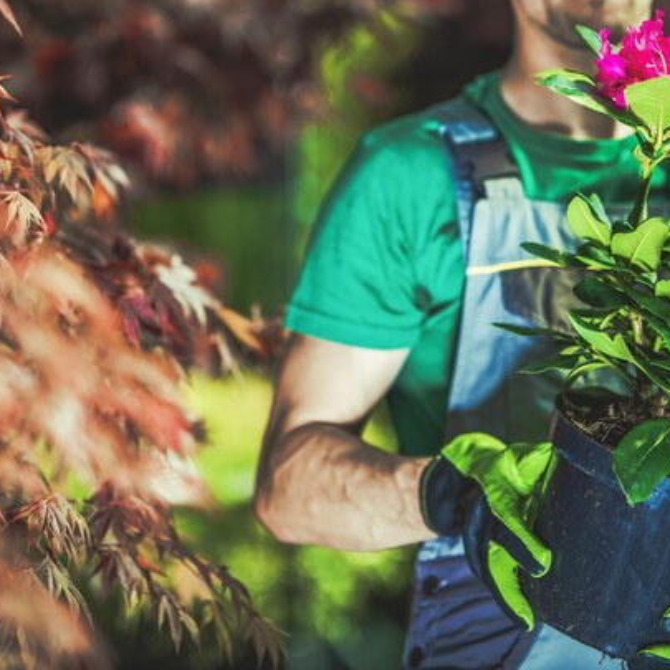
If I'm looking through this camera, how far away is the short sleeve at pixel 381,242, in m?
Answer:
1.7 m
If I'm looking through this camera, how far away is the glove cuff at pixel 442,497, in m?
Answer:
1.5 m
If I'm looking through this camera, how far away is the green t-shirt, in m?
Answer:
1.7 m
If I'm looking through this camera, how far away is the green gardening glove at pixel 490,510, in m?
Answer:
1.5 m
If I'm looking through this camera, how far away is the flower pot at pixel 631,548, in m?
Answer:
1.4 m
